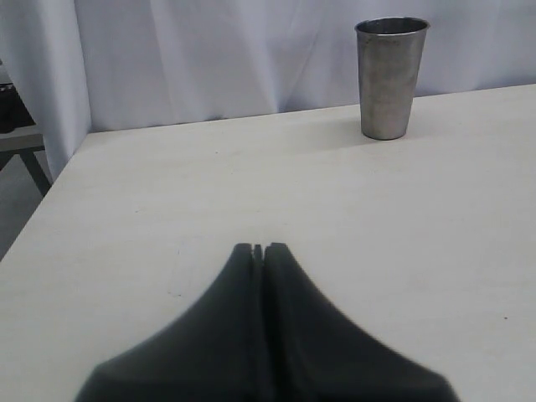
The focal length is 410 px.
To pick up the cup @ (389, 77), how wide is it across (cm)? I'd put it at 7.2 centimetres.
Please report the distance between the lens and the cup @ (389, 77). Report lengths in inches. Maybe 20.2 inches.
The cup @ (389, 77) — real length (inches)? Best guess, 6.2 inches.
